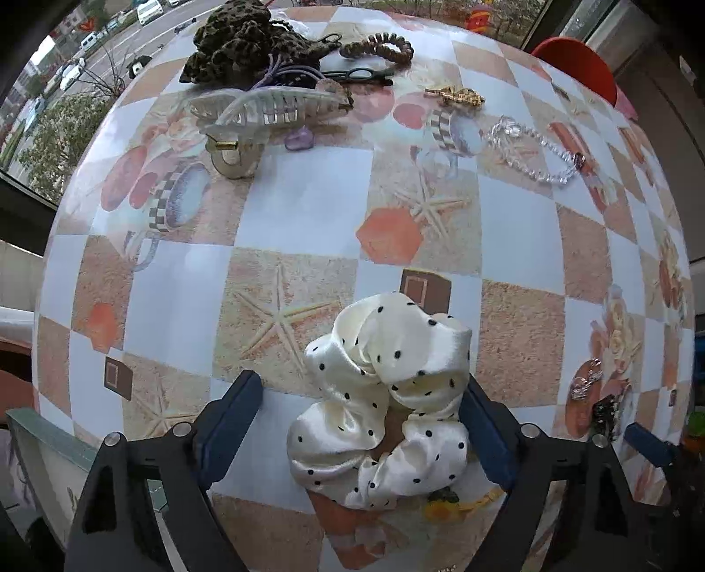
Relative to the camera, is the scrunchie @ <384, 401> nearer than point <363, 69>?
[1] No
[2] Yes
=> [2]
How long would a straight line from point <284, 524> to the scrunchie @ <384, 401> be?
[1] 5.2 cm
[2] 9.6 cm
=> [2]
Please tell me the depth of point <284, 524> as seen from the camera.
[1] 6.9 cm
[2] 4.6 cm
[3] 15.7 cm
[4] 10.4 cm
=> [4]
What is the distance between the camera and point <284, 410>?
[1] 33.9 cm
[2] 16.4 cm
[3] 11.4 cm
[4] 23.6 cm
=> [3]
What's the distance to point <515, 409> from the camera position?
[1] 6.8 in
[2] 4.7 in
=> [2]
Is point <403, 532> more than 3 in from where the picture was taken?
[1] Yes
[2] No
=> [1]
